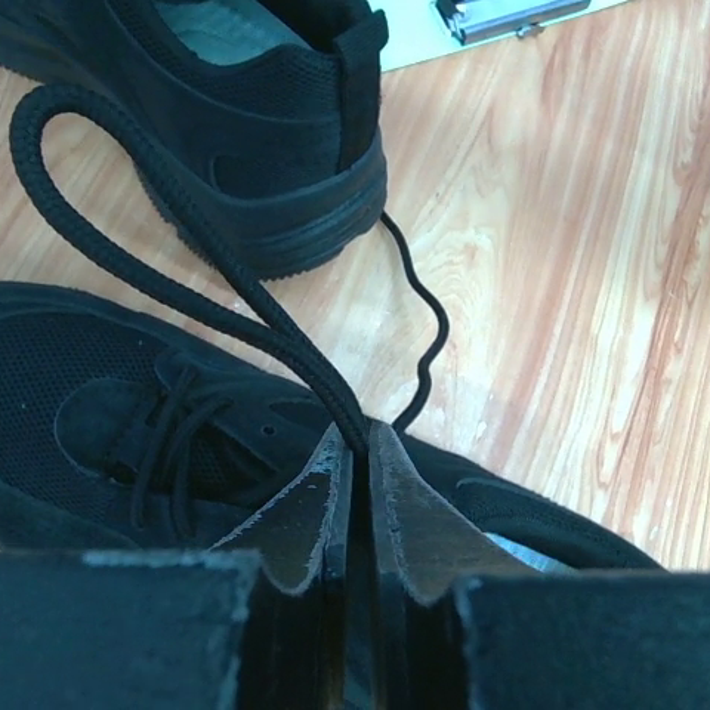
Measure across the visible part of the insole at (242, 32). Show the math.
True span ≈ 3.9 cm
Opposite edges: (175, 32), (293, 32)
Apparent span = 293 - 175 = 118 px
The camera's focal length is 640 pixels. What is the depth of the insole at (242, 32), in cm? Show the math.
Distance from the camera = focal length × true span / apparent span = 640 × 3.9 / 118 = 21.2 cm
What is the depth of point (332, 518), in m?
0.09
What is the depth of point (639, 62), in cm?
36.5
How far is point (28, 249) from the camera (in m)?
0.26
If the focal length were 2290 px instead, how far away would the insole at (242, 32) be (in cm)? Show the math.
Distance from the camera = focal length × true span / apparent span = 2290 × 3.9 / 118 = 75.7 cm
